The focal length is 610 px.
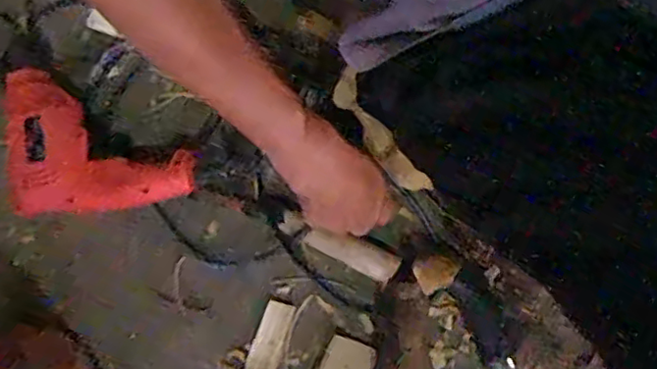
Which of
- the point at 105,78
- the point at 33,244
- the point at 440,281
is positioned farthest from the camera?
the point at 105,78

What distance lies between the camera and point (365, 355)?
61.6 centimetres

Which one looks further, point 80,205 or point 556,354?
point 80,205

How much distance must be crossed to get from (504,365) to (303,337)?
0.197 metres

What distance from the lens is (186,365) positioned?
647mm

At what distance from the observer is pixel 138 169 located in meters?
0.647

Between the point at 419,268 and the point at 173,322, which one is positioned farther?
the point at 173,322

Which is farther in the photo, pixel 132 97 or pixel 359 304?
pixel 132 97

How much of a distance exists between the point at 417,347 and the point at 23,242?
1.247 feet

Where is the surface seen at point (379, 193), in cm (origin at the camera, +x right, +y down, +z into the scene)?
(4.4, 0.7, 51.2)

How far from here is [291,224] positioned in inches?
25.38

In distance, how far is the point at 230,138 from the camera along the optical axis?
0.661 meters

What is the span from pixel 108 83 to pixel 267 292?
285 millimetres

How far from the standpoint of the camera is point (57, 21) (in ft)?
2.434

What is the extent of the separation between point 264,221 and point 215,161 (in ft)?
0.258

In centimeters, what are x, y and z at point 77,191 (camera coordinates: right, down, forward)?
(-23.2, 0.4, 64.8)

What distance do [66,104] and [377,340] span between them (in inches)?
15.62

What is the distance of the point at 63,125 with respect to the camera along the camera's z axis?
678 millimetres

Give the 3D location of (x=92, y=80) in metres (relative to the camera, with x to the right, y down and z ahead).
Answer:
(-0.242, -0.113, 0.704)

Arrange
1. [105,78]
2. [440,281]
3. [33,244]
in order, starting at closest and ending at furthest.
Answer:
1. [440,281]
2. [33,244]
3. [105,78]

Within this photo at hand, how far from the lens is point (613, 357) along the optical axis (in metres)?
0.562

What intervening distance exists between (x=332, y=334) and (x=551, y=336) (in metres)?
0.214

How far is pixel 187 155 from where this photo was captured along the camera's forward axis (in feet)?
2.083
